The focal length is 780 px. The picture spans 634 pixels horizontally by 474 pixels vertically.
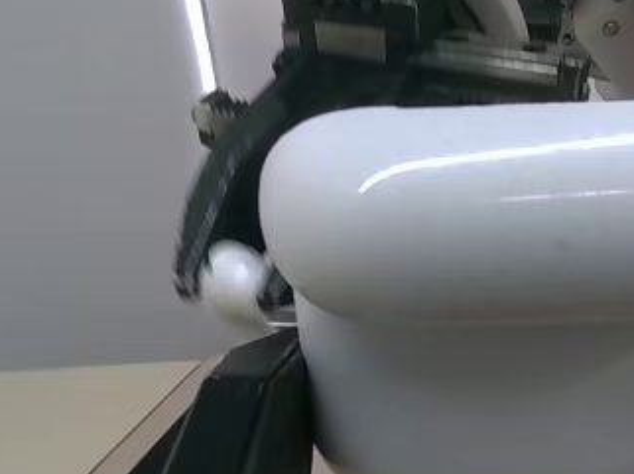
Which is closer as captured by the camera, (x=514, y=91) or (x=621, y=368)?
(x=621, y=368)

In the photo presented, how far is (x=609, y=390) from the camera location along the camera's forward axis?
0.08m

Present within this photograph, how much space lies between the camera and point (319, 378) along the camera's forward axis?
88mm

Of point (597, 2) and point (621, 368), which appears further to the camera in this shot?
point (597, 2)

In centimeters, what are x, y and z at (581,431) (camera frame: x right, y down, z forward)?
(3.0, 2.2, 8.4)

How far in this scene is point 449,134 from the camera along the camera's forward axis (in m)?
0.07

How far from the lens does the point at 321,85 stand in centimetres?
17.4

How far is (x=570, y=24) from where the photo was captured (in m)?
0.28

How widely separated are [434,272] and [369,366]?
0.02 meters

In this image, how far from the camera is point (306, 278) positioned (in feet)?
0.25

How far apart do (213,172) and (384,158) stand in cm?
8.6

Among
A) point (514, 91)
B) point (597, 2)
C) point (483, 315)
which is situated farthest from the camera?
point (597, 2)

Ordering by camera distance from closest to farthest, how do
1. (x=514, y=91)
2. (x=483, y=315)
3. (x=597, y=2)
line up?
(x=483, y=315) → (x=514, y=91) → (x=597, y=2)

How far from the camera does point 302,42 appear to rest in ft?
0.58

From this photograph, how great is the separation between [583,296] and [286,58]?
0.12m

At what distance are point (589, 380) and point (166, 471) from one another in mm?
47

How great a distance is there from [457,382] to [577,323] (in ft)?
0.05

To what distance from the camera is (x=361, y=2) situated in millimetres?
172

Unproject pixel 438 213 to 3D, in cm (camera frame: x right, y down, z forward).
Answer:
(1.1, -0.2, 7.2)

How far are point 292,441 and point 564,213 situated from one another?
3.8cm

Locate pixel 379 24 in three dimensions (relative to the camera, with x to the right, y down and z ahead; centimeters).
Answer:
(1.4, -4.6, 17.2)

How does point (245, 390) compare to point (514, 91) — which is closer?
point (245, 390)

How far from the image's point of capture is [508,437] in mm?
86
